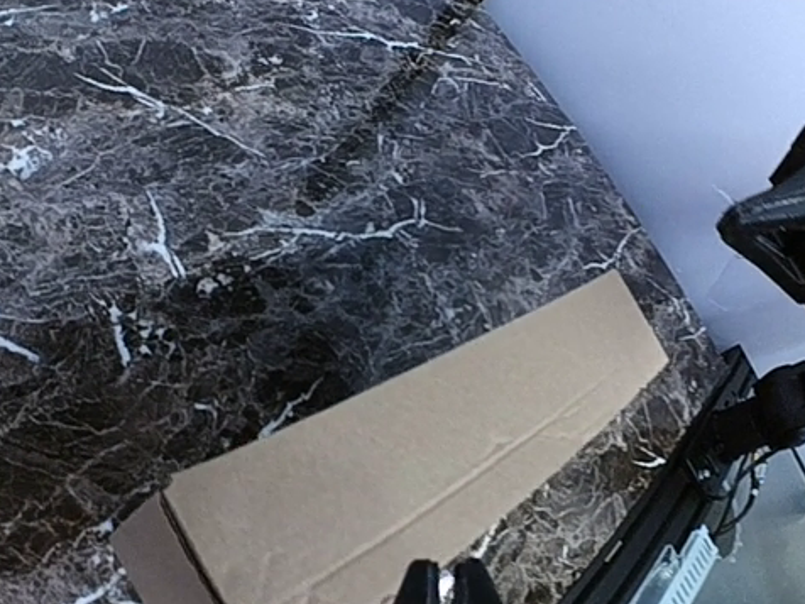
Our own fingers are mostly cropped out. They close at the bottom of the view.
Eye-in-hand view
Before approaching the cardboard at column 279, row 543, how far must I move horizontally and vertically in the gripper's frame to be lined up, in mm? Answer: 46 millimeters left and 37 millimeters down
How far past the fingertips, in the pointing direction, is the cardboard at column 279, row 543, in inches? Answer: 1.5 inches
